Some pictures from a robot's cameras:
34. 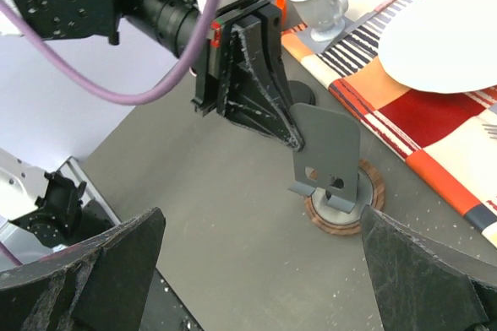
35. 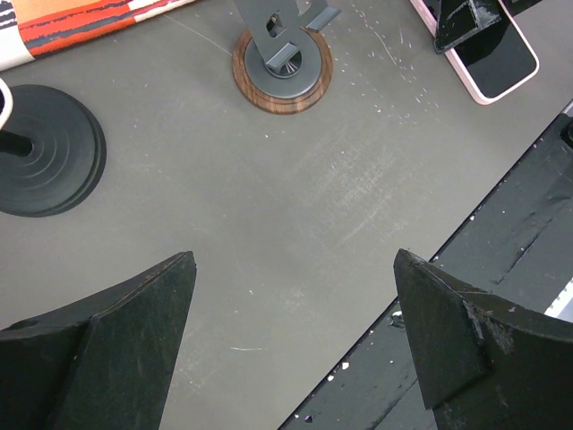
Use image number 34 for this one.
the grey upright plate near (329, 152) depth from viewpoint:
29 centimetres
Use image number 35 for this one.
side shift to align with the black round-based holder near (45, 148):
Left: 20 centimetres
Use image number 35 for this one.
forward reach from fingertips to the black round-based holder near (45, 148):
14 centimetres
